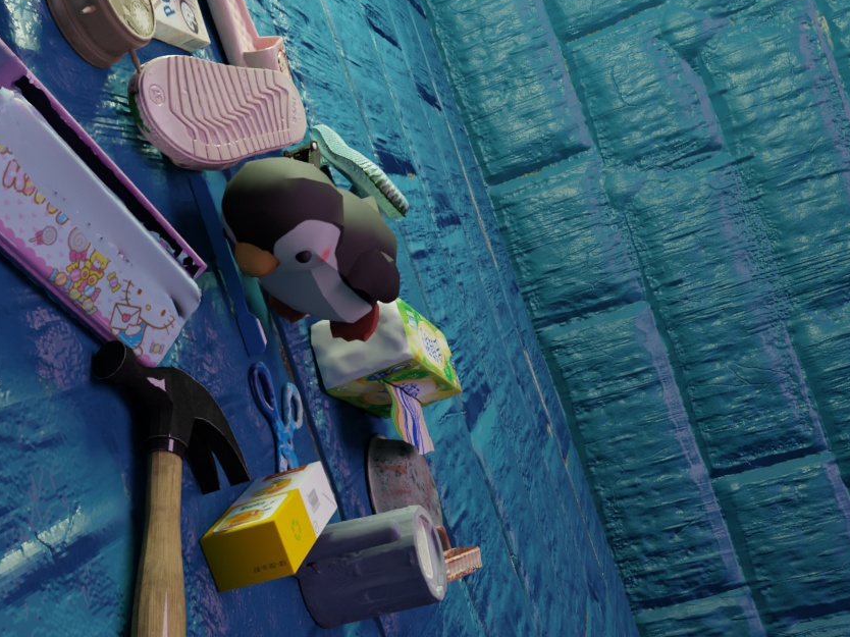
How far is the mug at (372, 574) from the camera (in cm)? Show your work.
Opposite edges: (299, 584), (442, 549)
Actual size ~ 12.2 cm
Apparent size = sqrt((442 - 299)**2 + (584 - 549)**2) = 147 px
Focal length ~ 940 px
Depth = focal length * actual size / apparent size = 940 * 12.2 / 147 = 78.0 cm
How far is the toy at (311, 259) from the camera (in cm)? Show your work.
Opposite edges: (294, 158), (294, 320)
Actual size ~ 14.0 cm
Apparent size = 320 - 158 = 162 px
Depth = focal length * actual size / apparent size = 940 * 14.0 / 162 = 81.2 cm
